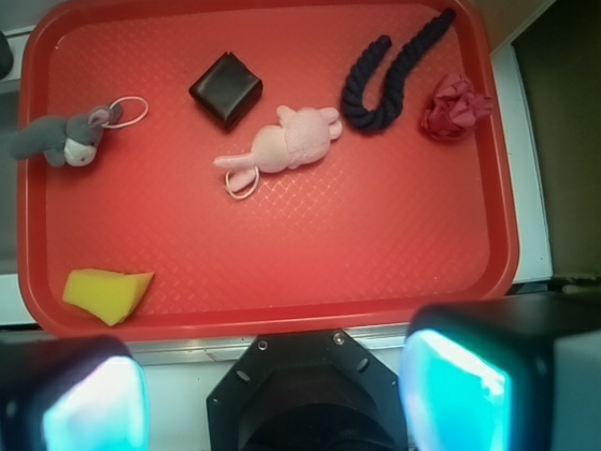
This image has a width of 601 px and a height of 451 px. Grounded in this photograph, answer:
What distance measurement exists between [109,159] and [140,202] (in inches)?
1.86

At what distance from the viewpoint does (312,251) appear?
29.7 centimetres

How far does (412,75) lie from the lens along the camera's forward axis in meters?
0.318

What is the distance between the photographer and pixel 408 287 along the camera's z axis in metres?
0.300

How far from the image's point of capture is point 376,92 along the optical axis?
31.2 cm

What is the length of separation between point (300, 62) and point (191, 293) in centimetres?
22.0

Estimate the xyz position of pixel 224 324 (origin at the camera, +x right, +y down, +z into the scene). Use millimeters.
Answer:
(-59, 77, 270)

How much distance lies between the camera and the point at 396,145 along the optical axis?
311 millimetres

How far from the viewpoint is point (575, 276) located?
0.977ft

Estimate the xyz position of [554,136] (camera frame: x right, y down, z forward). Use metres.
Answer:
(0.223, -0.078, 0.308)

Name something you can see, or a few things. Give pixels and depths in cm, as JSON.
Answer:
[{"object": "black box", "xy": [226, 88], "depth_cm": 28.1}, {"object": "tray", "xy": [382, 248], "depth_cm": 30.2}]

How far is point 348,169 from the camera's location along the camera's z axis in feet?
1.004

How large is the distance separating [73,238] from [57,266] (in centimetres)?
2.7

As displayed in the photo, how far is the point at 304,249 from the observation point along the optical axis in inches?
11.68

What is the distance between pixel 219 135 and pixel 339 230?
130mm
